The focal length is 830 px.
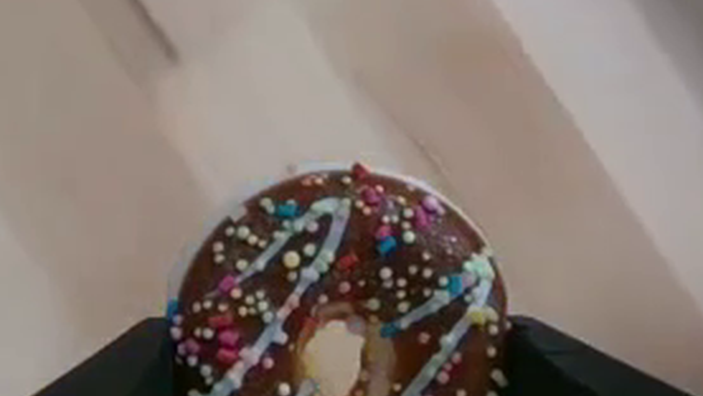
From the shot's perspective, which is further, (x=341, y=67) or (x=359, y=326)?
(x=341, y=67)

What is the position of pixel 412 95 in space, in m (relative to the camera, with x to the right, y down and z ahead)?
(0.015, -0.026, 0.210)

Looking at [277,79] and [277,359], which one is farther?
[277,79]

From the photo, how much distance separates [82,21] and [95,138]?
0.029m

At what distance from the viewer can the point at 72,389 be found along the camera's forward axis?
8.1cm

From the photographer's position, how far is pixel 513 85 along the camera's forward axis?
21.4 cm

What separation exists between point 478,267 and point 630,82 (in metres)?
0.135

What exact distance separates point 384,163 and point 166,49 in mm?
61

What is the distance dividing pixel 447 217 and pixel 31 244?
0.128m

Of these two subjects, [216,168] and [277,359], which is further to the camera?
[216,168]

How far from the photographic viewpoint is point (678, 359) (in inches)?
8.32

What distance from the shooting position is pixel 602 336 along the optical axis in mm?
210

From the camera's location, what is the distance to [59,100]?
0.198 meters

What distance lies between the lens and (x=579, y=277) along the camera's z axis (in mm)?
210

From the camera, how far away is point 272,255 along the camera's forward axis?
3.83 inches

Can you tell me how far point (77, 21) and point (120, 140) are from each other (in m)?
0.032

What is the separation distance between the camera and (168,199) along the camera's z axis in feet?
0.652

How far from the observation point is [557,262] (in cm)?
21.0

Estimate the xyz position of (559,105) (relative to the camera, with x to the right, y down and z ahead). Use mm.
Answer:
(52, -23, 215)

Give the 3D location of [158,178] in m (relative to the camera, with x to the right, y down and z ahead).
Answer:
(-0.047, -0.005, 0.199)

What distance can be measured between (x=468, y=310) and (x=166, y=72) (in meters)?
0.127
